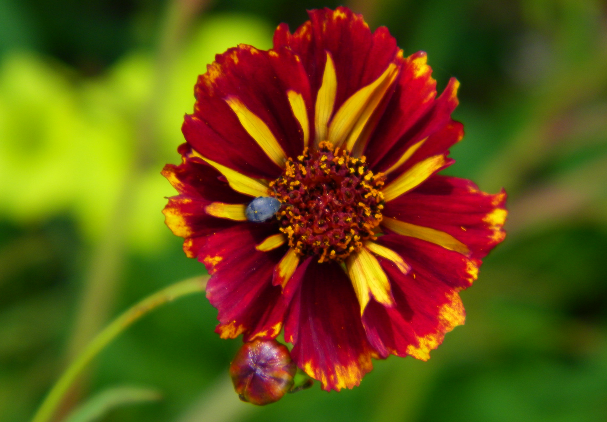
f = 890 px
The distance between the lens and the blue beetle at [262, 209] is nine centimetres.
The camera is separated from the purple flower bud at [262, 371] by nine centimetres.
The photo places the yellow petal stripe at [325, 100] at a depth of ten centimetres.
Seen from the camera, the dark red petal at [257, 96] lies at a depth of ten centimetres.
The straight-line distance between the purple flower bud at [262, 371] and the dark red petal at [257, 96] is three centimetres.
